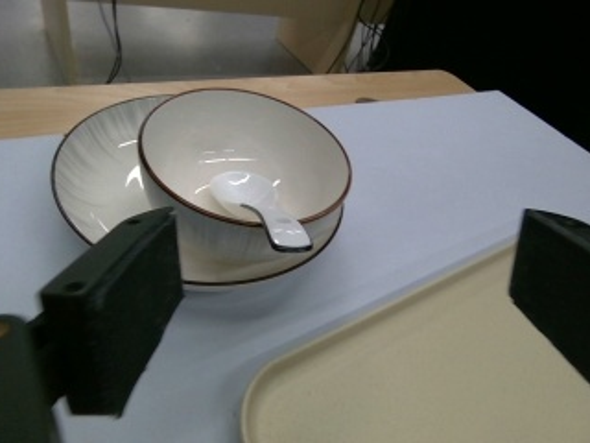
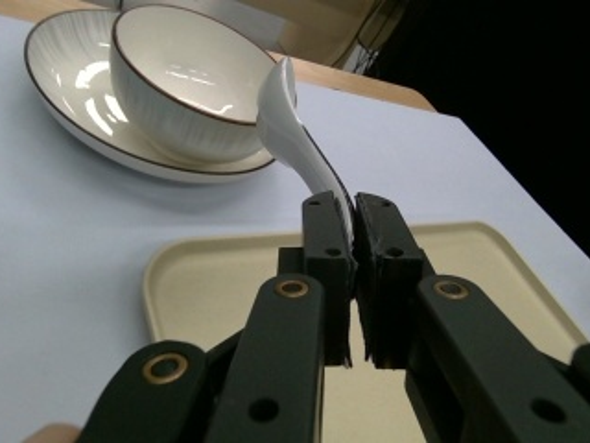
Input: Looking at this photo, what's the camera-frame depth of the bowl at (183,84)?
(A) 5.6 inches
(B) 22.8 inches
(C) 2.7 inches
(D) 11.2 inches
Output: D
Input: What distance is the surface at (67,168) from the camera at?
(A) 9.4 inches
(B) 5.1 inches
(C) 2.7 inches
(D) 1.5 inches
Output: A
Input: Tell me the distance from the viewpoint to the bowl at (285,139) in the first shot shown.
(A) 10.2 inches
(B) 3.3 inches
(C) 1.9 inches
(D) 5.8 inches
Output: A
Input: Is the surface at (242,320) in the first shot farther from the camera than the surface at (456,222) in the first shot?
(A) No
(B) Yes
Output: A
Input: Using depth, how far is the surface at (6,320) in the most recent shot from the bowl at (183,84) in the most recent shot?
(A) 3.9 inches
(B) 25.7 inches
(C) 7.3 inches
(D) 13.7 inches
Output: C
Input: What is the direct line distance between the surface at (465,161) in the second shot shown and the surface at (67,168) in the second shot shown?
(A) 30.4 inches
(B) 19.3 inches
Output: B
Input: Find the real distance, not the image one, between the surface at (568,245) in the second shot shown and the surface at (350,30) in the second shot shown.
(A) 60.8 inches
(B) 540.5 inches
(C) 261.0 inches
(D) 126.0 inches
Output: A
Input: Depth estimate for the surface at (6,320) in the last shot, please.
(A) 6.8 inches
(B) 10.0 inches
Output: A
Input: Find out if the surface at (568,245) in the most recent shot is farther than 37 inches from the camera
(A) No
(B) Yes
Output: A
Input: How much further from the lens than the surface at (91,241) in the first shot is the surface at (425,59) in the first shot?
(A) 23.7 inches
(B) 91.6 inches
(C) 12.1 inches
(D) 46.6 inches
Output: D
